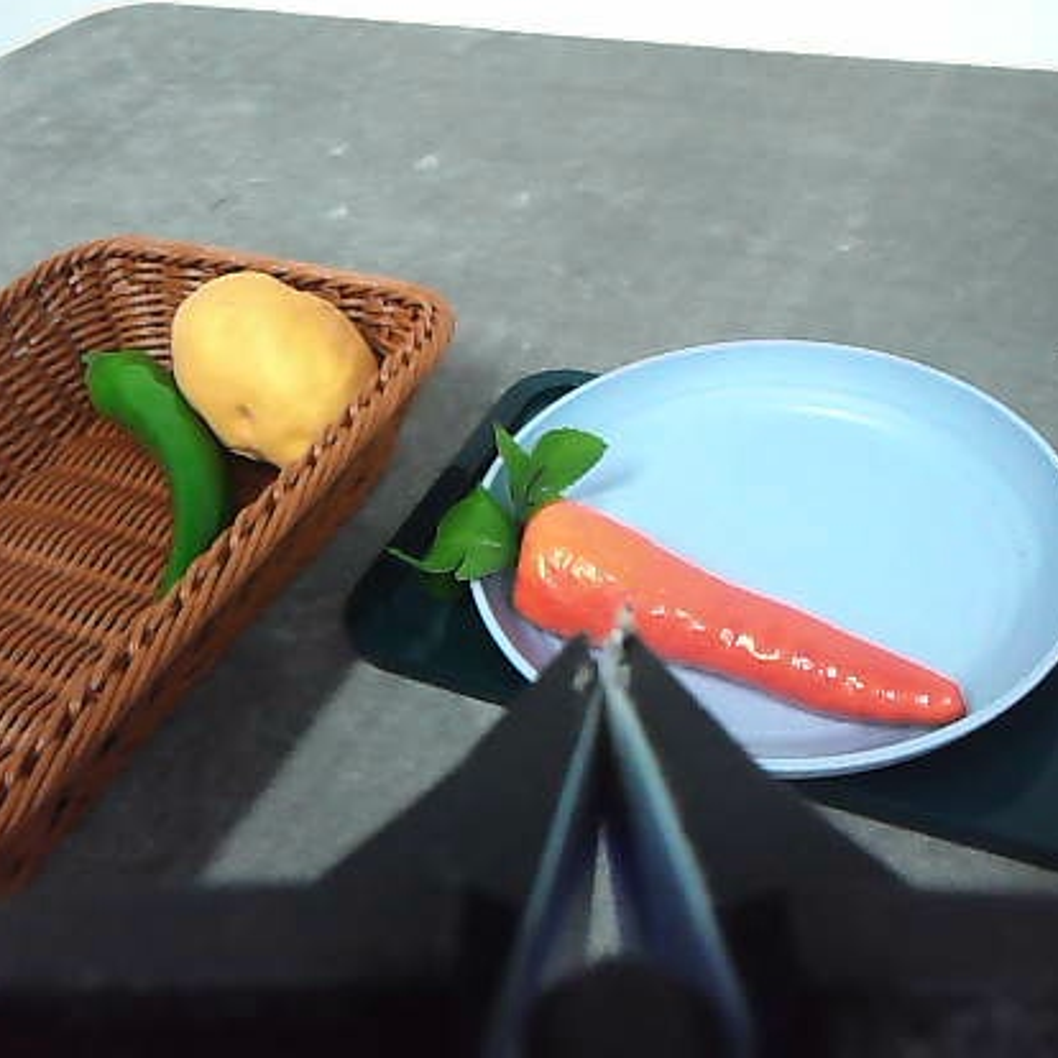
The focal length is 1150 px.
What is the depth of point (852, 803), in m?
0.319
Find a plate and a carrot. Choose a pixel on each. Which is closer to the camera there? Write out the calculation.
Plate: at (852, 484), depth ≈ 40.9 cm
Carrot: at (586, 566), depth ≈ 34.3 cm
Comparison: 34.3 < 40.9
Closer to the camera: carrot
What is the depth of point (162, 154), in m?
0.712
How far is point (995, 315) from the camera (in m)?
0.499
